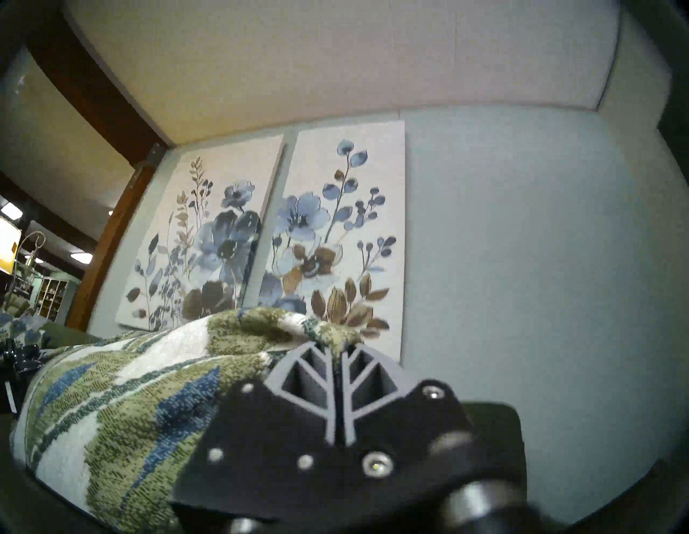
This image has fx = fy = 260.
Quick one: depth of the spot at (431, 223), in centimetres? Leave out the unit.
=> 111.3
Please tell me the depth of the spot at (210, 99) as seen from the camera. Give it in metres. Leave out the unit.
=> 1.551
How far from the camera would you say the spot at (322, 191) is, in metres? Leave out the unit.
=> 1.276
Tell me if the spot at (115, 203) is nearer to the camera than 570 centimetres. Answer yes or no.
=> Yes
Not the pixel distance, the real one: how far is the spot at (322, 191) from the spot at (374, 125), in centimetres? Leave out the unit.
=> 49.7
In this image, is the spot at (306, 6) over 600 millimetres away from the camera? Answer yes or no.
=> Yes
